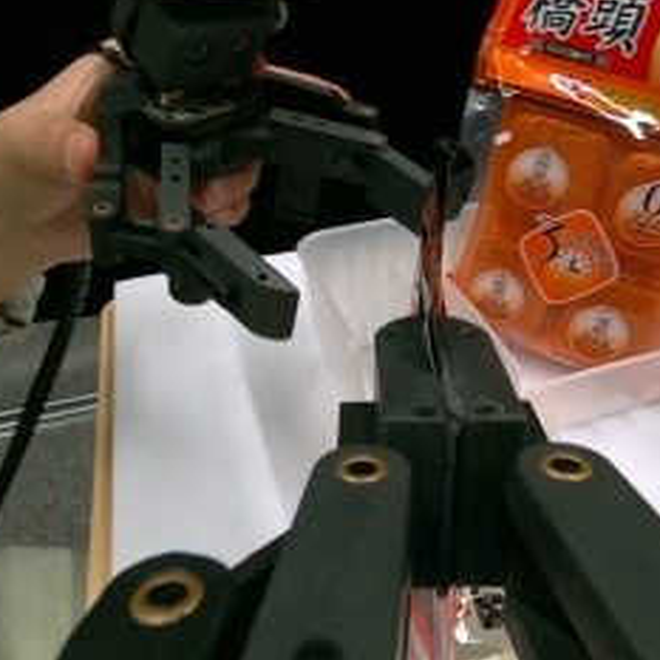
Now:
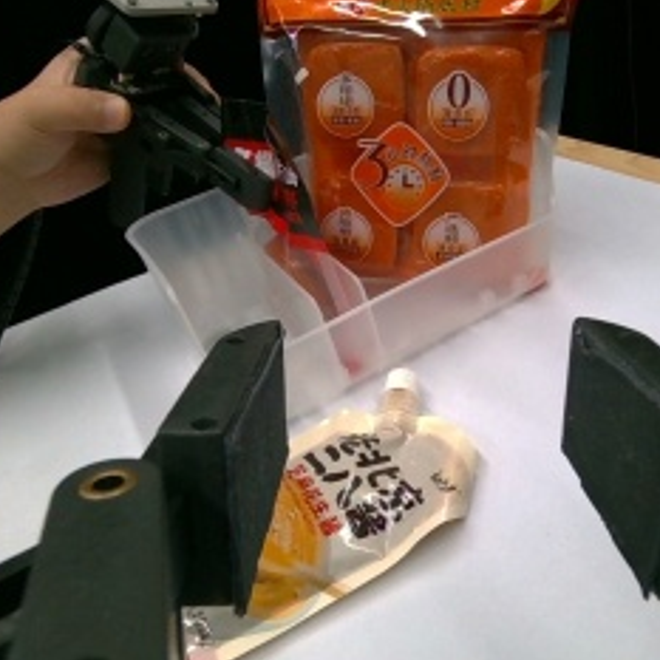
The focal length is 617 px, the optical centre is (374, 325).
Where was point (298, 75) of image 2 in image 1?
[500, 136]
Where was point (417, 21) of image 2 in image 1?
[638, 122]
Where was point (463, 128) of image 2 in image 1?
[648, 235]
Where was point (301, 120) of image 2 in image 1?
[486, 176]
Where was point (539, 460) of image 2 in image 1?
hidden
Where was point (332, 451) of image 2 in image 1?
hidden
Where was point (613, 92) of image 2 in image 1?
out of view
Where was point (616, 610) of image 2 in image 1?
out of view
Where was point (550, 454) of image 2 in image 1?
out of view
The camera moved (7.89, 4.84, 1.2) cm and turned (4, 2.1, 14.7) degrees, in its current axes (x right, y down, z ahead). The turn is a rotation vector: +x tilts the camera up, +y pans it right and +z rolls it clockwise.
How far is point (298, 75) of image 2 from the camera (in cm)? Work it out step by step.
In image 1: (500, 136)
Lens distortion: small
Corrected for the turn = (500, 136) rotated by (-4, -2.1, -14.7) degrees = (429, 161)
Shift in x = 429 - 298 = 131 px
Pixels from centre = 429 - 374 = 55 px
Depth = (focal length * move right - pixels from centre * move ahead) / shift = (617 * 7.89 - 55 * 1.2) / 131 = (4868.13 - 66) / 131 = 4802.13 / 131 = 36.7 cm
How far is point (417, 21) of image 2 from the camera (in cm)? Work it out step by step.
In image 1: (638, 122)
Lens distortion: small
Corrected for the turn = (638, 122) rotated by (-4, -2.1, -14.7) degrees = (554, 116)
Shift in x = 554 - 417 = 137 px
Pixels from centre = 554 - 374 = 180 px
Depth = (focal length * move right - pixels from centre * move ahead) / shift = (617 * 7.89 - 180 * 1.2) / 137 = (4868.13 - 216) / 137 = 4652.13 / 137 = 34.0 cm
